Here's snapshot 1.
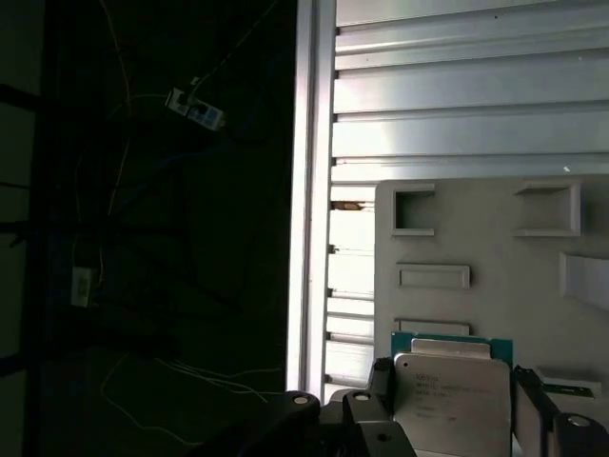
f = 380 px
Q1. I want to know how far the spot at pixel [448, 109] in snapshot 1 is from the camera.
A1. 0.32 meters

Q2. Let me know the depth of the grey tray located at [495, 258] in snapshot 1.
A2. 0.30 meters

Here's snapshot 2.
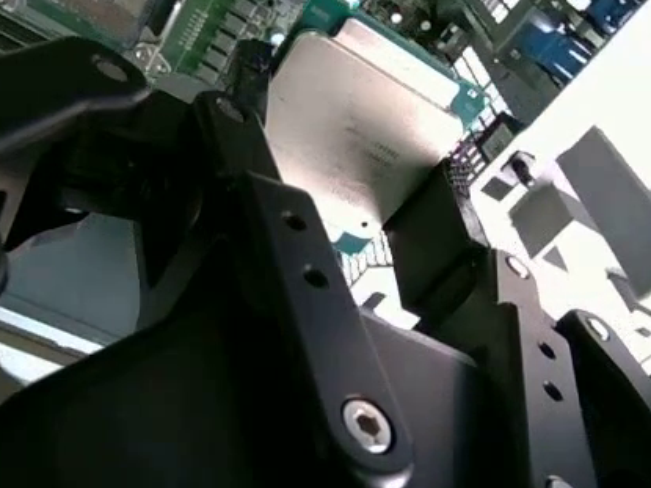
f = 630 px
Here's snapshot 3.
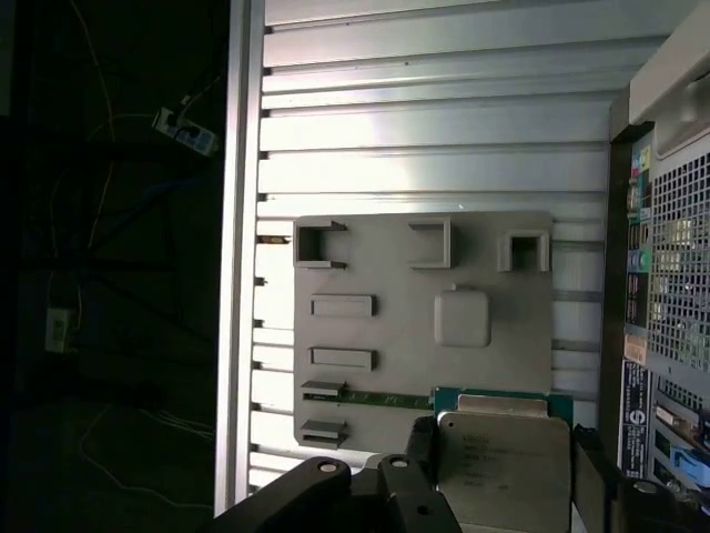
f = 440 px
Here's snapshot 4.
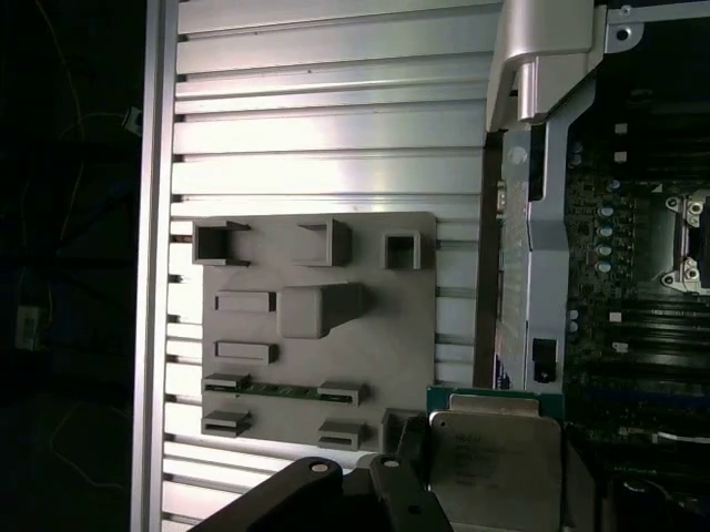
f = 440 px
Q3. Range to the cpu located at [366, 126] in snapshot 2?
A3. 0.14 meters

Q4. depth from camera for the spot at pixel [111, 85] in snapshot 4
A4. 1.33 meters

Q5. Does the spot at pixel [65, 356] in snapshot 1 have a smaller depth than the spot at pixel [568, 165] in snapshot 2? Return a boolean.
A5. false

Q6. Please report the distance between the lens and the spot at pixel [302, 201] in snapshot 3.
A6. 0.41 meters

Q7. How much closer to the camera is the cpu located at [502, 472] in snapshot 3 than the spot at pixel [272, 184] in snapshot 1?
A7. 1.02 meters

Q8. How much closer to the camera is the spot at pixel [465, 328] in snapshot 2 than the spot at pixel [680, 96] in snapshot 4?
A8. 0.17 meters

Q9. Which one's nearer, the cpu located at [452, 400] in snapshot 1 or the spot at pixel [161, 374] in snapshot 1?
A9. the cpu located at [452, 400] in snapshot 1

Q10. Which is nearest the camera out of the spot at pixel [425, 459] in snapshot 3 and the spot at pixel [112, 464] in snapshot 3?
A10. the spot at pixel [425, 459] in snapshot 3

